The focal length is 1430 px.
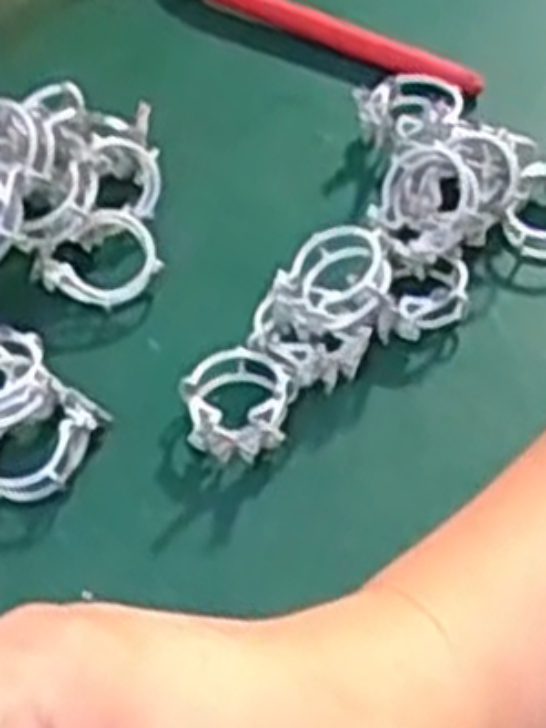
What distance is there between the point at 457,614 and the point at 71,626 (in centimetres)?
6.5

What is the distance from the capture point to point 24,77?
44.1cm

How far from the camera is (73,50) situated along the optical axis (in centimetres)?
44.7

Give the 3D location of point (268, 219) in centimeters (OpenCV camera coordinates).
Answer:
(-0.1, -4.0, 39.6)

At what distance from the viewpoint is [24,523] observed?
0.336 m

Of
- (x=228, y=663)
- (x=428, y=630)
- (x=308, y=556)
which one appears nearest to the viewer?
(x=228, y=663)

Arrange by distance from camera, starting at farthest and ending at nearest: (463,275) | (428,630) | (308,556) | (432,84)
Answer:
1. (432,84)
2. (463,275)
3. (308,556)
4. (428,630)

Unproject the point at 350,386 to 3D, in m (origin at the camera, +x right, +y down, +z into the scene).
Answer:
(0.019, 0.006, 0.354)

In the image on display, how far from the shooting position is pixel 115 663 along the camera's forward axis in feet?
0.649

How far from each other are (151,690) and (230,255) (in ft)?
0.667

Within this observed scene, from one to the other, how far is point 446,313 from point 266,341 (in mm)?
47

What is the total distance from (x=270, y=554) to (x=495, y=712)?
110 mm

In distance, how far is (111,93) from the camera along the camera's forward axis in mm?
433

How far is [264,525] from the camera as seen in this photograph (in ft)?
1.090

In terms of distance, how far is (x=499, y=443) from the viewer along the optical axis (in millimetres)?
344

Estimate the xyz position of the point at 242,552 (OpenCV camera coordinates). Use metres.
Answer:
(-0.007, 0.043, 0.328)

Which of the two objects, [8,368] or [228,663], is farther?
[8,368]

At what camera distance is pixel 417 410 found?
1.150 feet

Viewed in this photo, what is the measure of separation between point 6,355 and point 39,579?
0.184 ft

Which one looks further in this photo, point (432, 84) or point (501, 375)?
point (432, 84)

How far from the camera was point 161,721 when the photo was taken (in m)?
0.195

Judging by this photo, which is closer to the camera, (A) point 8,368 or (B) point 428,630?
(B) point 428,630

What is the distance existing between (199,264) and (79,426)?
0.069 metres
